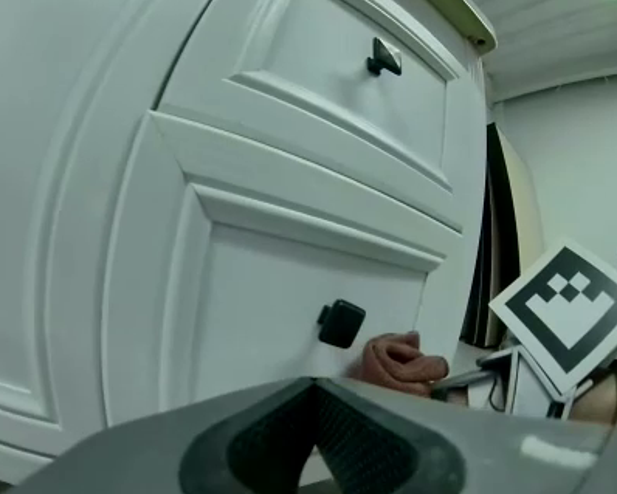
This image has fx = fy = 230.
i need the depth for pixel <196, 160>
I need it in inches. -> 4.5
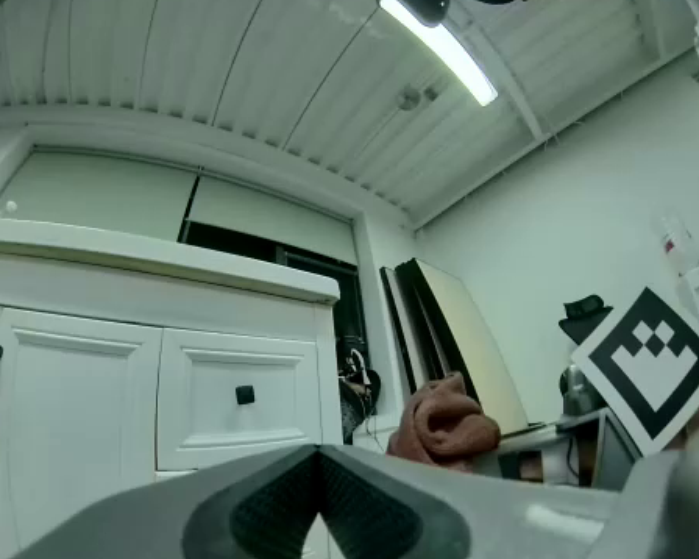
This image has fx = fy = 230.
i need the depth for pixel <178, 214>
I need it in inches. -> 63.9
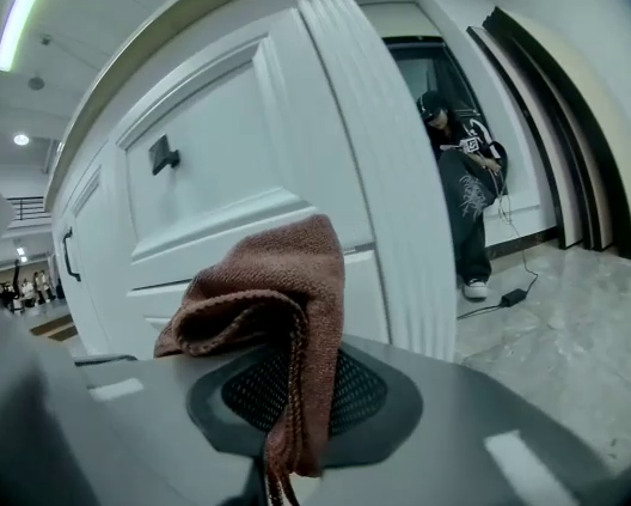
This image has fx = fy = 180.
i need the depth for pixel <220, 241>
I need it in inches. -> 5.2
